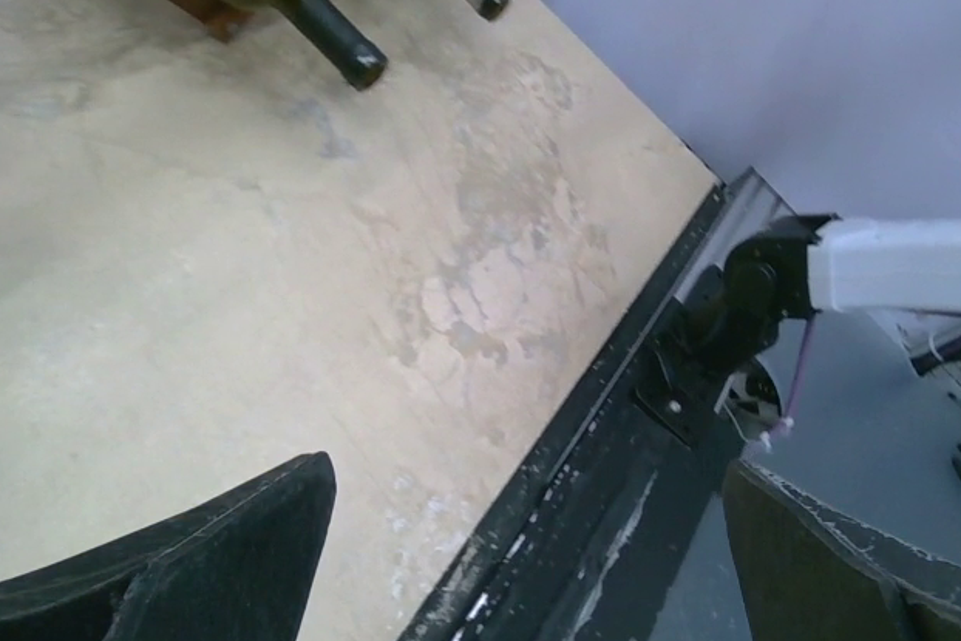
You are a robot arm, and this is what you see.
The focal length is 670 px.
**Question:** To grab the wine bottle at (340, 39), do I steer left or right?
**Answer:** Left

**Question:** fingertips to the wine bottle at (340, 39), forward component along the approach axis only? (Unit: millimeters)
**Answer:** Approximately 344 mm

